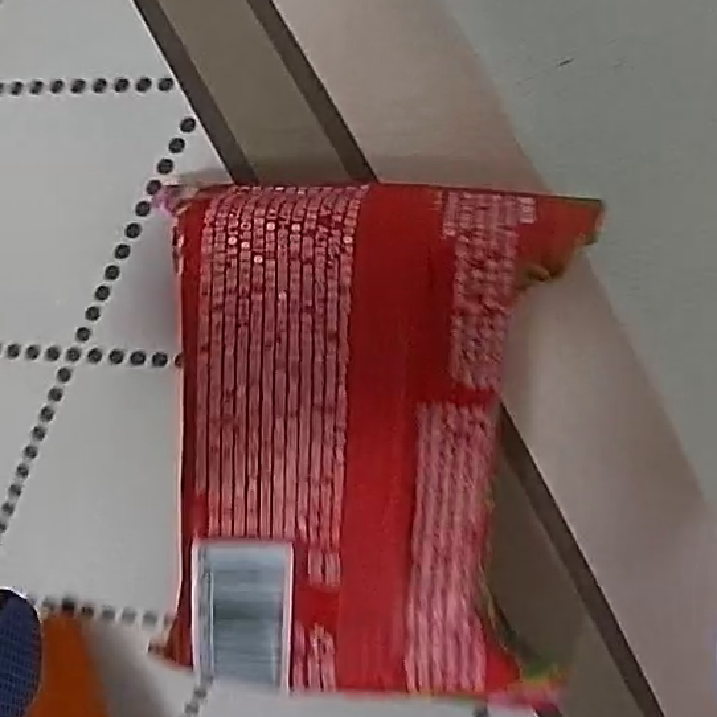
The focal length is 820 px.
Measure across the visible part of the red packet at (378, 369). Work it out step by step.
Real span ≈ 8.7 cm
Edges: (359, 691), (389, 184)
Apparent span = √((389 - 359)² + (691 - 184)²) = 508 px
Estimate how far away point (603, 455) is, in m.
0.16
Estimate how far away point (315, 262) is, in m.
0.13
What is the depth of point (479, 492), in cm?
12.9
